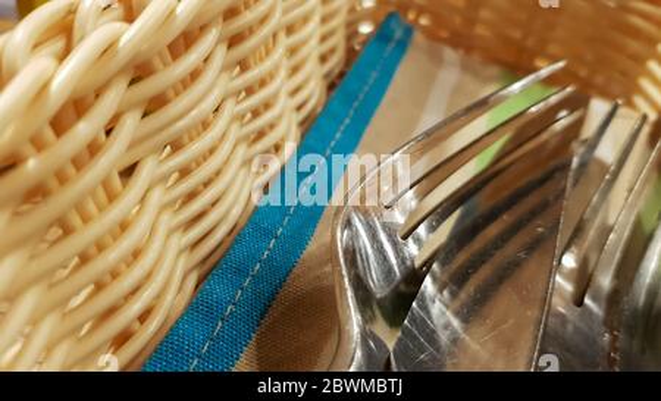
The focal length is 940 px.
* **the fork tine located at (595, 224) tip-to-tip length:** 43 millimeters
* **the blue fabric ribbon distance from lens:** 200 millimeters
